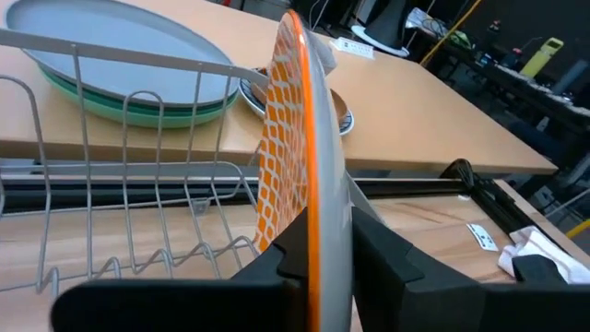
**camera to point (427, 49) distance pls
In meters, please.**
Point (427, 49) sits about 2.244 m away.

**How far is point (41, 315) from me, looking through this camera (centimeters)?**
Roughly 20.0 cm from the viewpoint.

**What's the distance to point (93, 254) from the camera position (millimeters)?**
Somewhere near 241 mm.

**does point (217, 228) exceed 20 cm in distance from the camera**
yep

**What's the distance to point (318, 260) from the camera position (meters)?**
I'd say 0.064 m.

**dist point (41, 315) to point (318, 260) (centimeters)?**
Somewhere around 23.6 cm.

